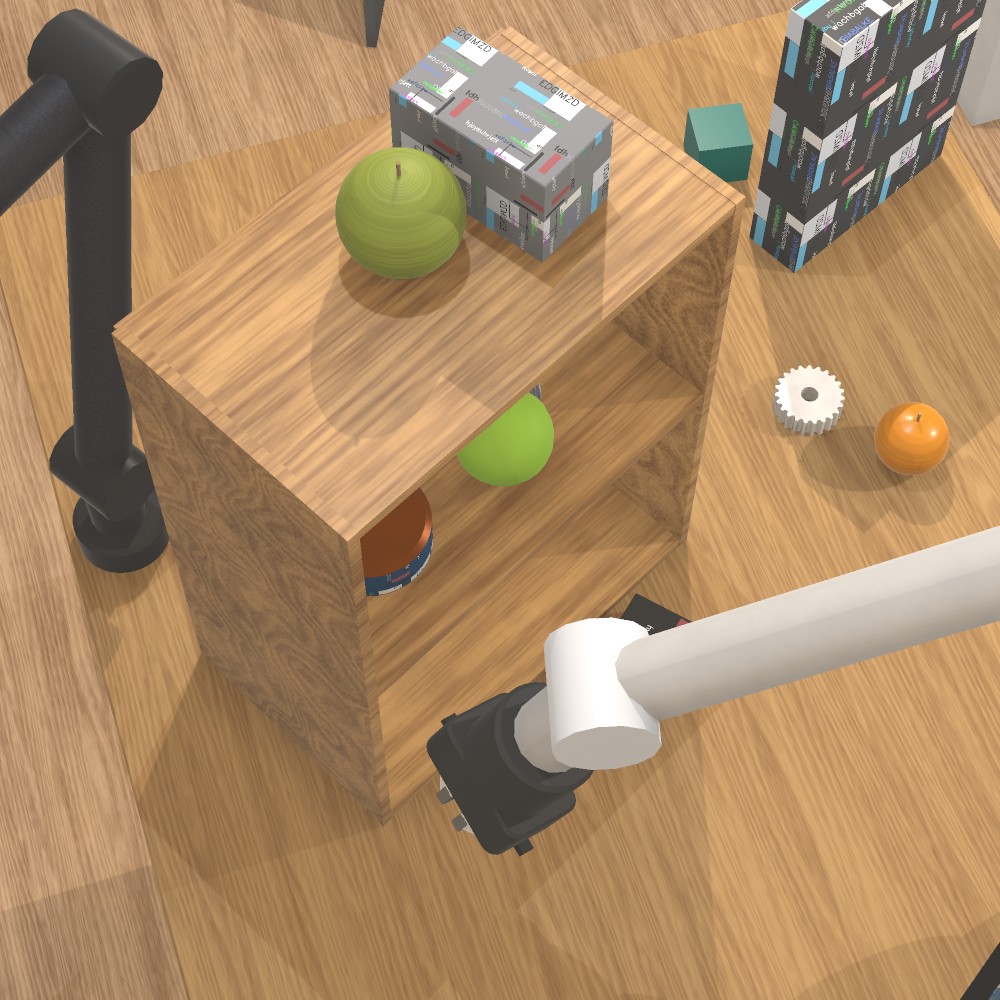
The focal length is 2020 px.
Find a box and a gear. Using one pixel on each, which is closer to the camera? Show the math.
Box: at (505, 140), depth ≈ 117.8 cm
Gear: at (803, 409), depth ≈ 166.5 cm
Comparison: 117.8 < 166.5
Closer to the camera: box
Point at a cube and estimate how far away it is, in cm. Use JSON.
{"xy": [720, 140], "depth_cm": 177.1}
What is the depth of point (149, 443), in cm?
129.0
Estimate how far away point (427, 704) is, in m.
1.54
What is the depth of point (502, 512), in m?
1.38
